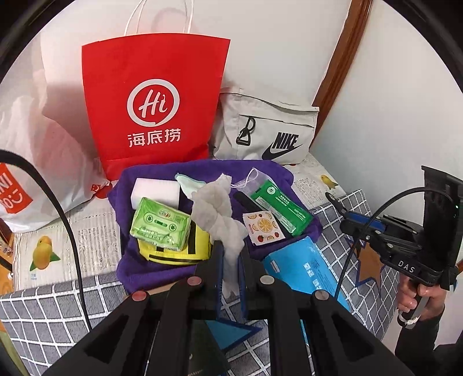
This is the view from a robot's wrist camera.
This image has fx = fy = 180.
Q1. If I'm looking through this camera, how far away is the white sponge block at (164, 192)?
A1. 27.9 centimetres

Q2. Find the distance between the green tissue pack at (159, 225) and the camera.
A2. 21.3 centimetres

Q3. How far into the scene is the red paper bag at (152, 89), counting from the camera?
A3. 21.1 centimetres

